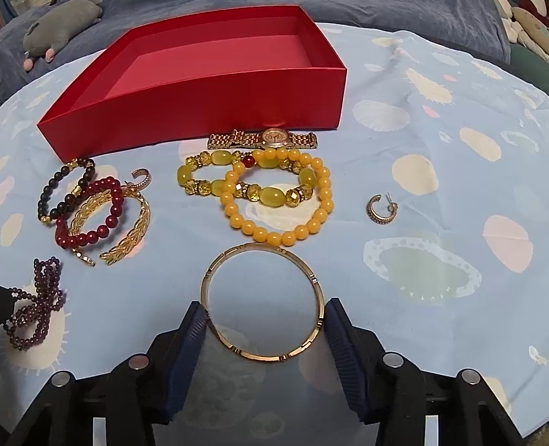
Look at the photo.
Operator: Report the depth difference of the open red box at [196, 116] with respect to the gold leaf cuff at [128, 229].
Robot: 1.1 in
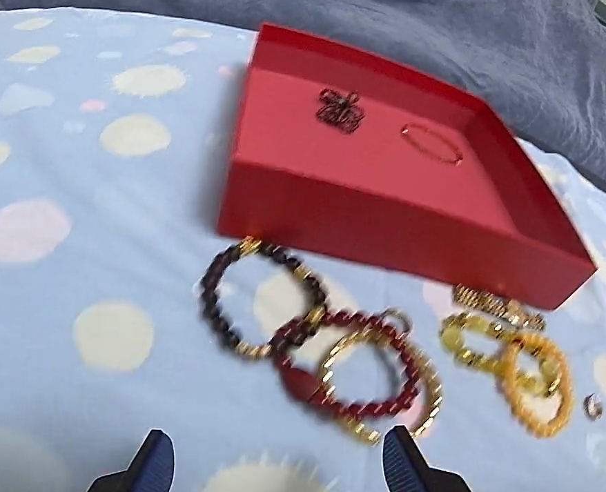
Operator: Report the depth difference of the red tray at [384, 234] with respect to the spot at [165, 298].
Robot: 1.4 in
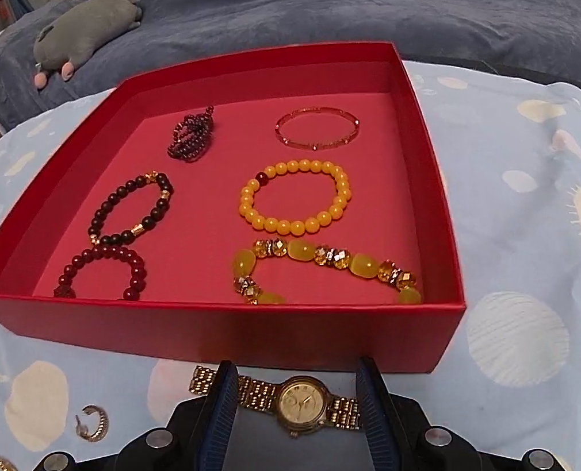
Operator: Report the depth difference of the spot at [408, 45] with respect to the gold watch at [301, 404].
Robot: 22.0 in
